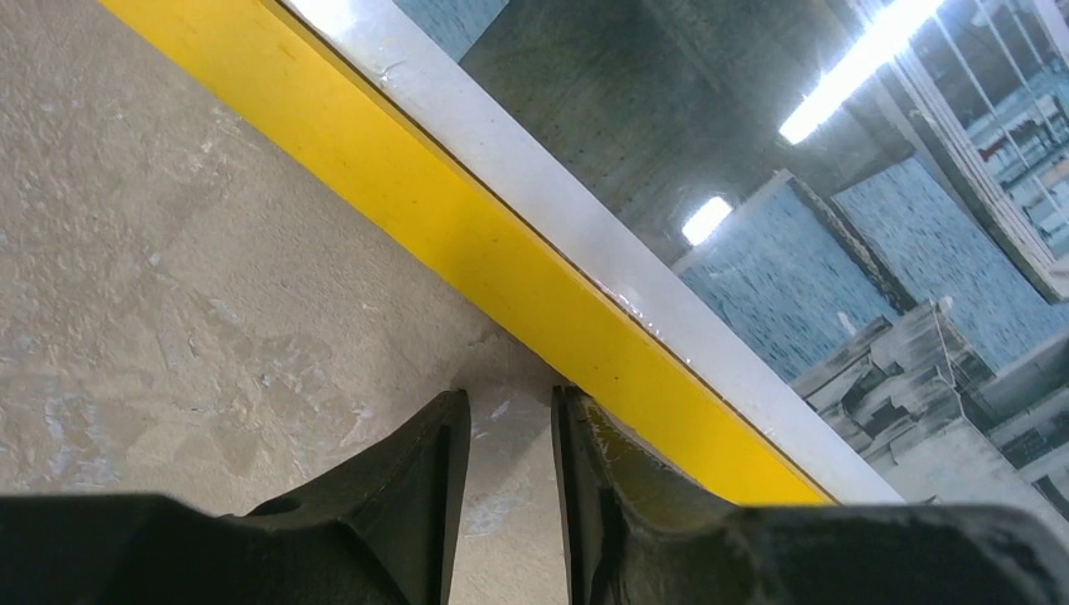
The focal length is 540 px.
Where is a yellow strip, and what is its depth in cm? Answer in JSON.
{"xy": [272, 72], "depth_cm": 10.2}
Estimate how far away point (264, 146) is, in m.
0.122
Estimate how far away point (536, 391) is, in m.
0.152
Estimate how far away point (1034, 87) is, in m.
0.123
